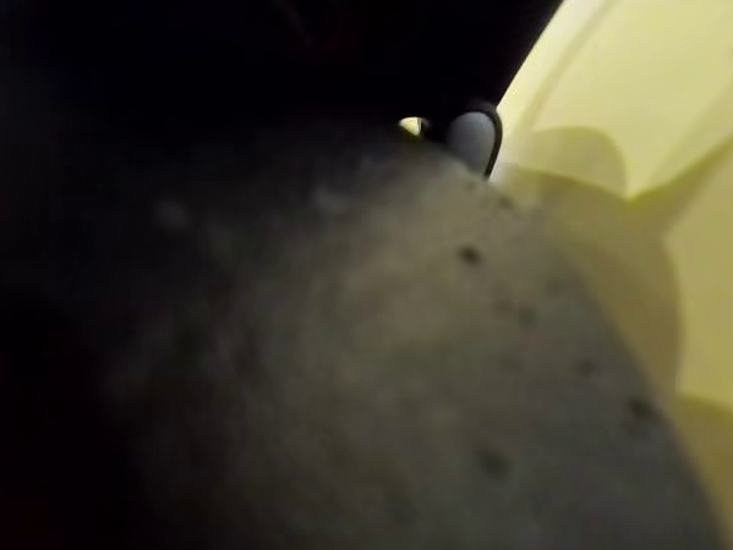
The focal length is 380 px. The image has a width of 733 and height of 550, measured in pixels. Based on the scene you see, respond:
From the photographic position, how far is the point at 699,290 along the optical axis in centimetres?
15.1

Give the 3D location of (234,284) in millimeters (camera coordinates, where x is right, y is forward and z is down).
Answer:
(-25, 72, 2)

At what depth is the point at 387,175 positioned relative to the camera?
0.10 meters

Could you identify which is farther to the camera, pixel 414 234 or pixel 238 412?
pixel 414 234

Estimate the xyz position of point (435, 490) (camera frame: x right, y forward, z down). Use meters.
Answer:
(0.012, 0.068, 0.039)

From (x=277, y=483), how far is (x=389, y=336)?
0.04 m

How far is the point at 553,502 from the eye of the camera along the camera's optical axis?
7.4cm

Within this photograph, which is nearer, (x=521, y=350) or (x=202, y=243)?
(x=202, y=243)

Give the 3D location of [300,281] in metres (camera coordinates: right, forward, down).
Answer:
(-0.013, 0.078, 0.001)

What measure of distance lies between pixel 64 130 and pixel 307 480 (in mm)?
74

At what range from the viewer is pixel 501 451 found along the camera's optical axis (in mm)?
77

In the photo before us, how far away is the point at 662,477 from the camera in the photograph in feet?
0.28

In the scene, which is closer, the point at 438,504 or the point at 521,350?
the point at 438,504

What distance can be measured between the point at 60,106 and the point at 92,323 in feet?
0.13

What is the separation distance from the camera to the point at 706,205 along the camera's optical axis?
16.1cm

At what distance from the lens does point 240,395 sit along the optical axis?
6.5 cm

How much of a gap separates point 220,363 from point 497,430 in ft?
0.19

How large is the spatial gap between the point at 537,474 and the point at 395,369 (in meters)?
0.04

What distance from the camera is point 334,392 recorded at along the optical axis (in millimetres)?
71

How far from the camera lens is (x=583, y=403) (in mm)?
92

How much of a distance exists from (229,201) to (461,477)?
0.07 m
